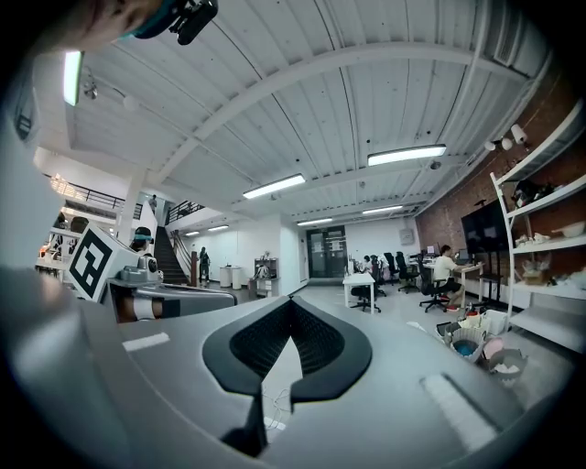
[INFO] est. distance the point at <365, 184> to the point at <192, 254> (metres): 5.84
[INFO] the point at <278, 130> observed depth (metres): 1.57
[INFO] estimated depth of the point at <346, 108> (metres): 1.23
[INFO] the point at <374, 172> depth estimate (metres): 2.25
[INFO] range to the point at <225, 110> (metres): 1.08
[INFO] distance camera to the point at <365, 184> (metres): 3.01
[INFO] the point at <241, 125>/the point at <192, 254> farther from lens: point at <192, 254>
